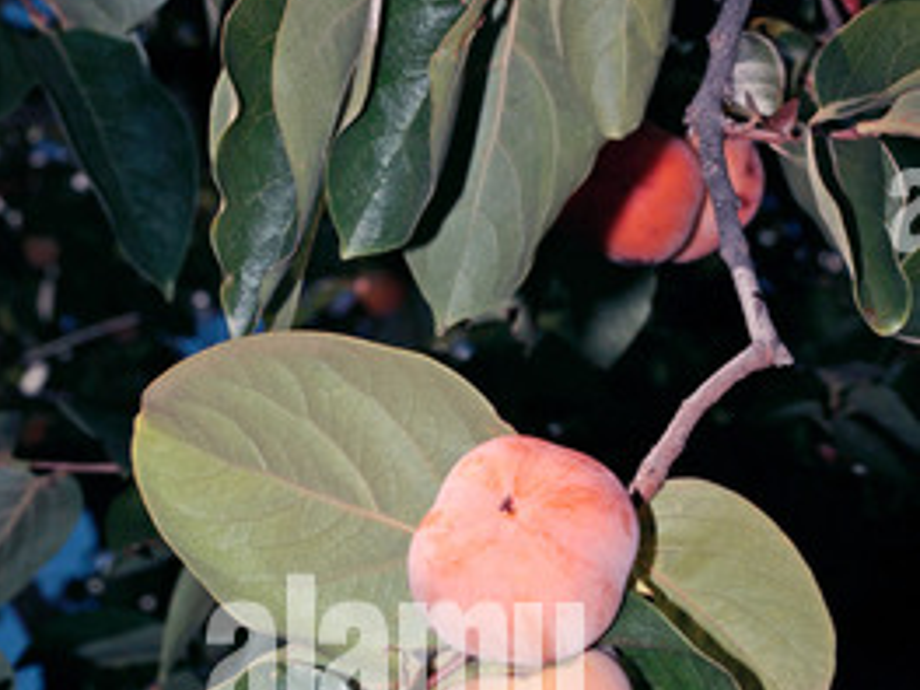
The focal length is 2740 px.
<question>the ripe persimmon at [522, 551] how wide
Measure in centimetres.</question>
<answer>6.5 cm</answer>
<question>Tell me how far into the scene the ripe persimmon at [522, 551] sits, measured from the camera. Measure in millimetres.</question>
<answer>755 mm</answer>
